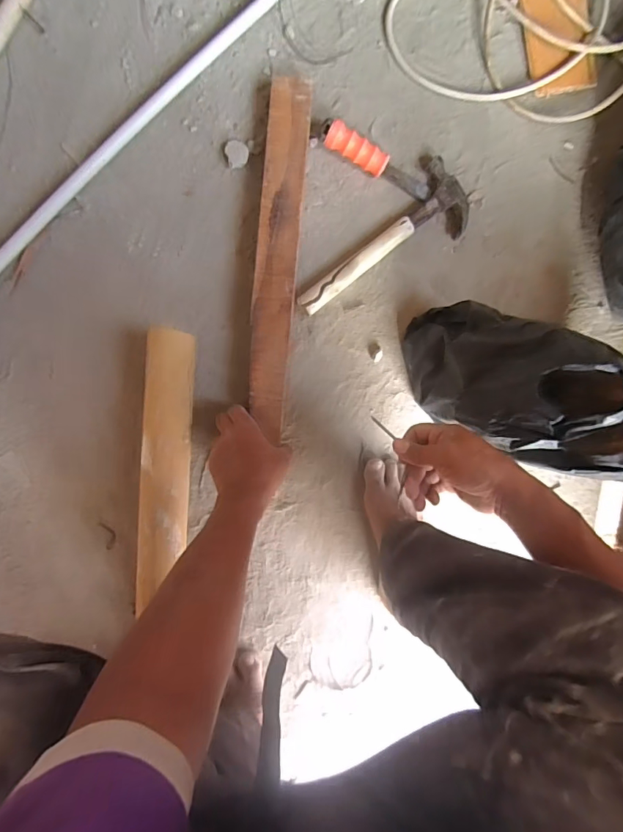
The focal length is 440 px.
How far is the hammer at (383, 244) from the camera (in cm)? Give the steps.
Edge pixels: (445, 169), (307, 315)
Real span across the line of sight ≈ 28.5 cm
Span in pixels = √((445 - 307)² + (315 - 169)²) = 201 px
Distance = focal length · real span / span in pixels = 440 · 28.5 / 201 = 62.4 cm
